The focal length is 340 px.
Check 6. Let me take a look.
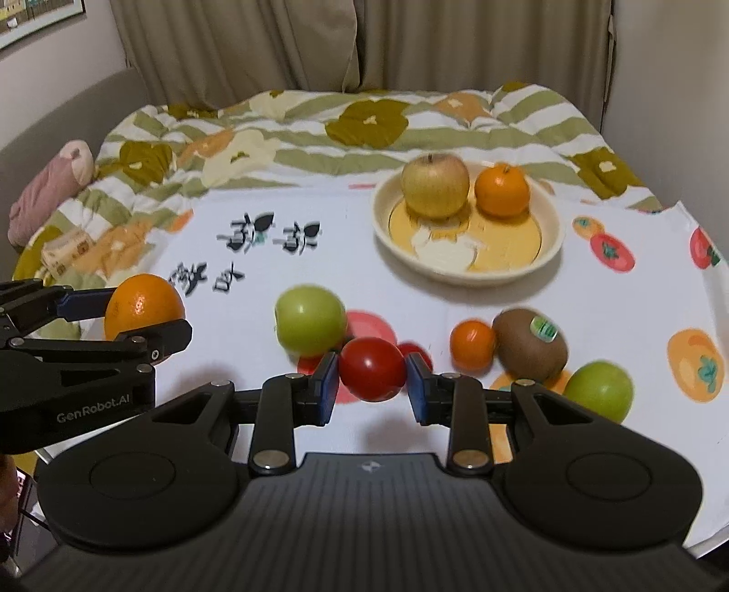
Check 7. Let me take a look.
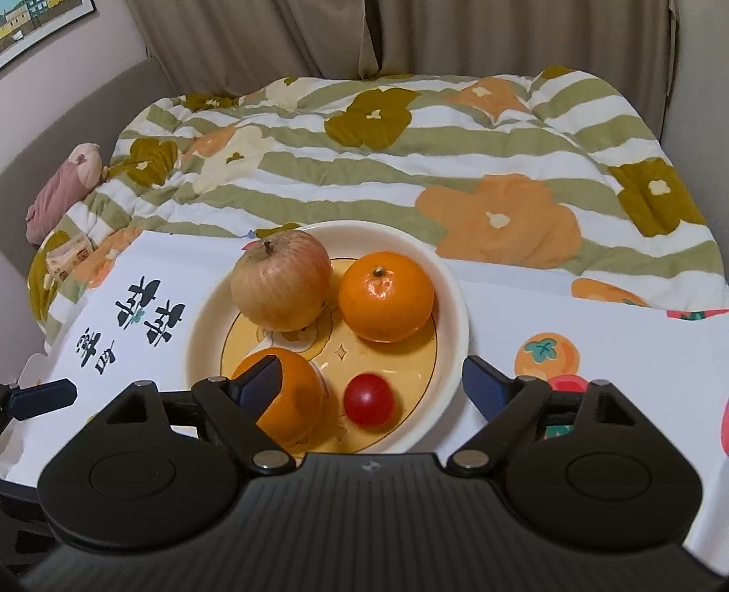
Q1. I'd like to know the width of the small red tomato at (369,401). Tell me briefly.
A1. Just about 3.0 cm.

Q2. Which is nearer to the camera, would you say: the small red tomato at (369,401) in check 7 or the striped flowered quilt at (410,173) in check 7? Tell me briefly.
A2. The small red tomato.

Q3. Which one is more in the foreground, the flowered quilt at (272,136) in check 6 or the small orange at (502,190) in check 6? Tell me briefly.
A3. The small orange, by the look of it.

